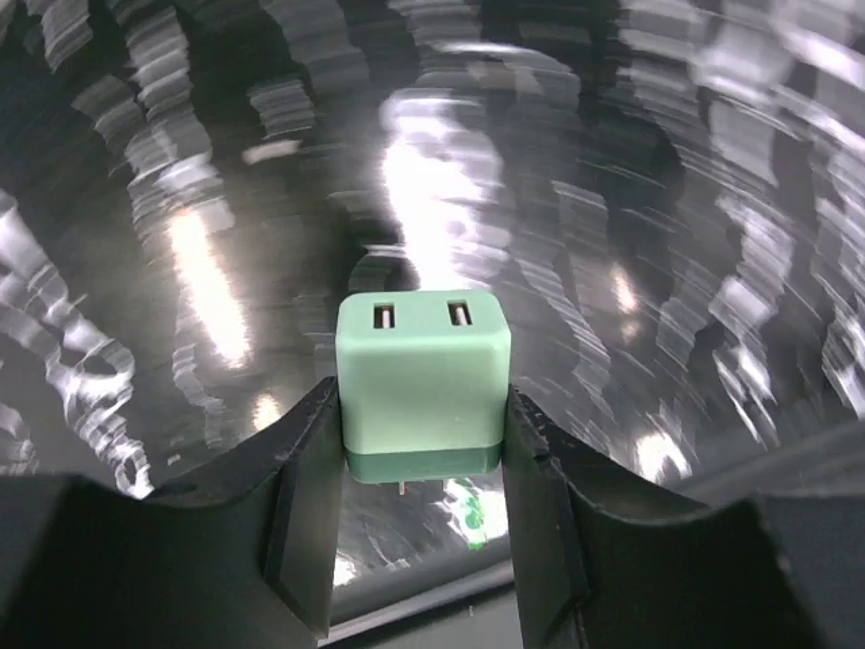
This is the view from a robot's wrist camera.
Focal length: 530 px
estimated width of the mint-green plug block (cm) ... 3.9
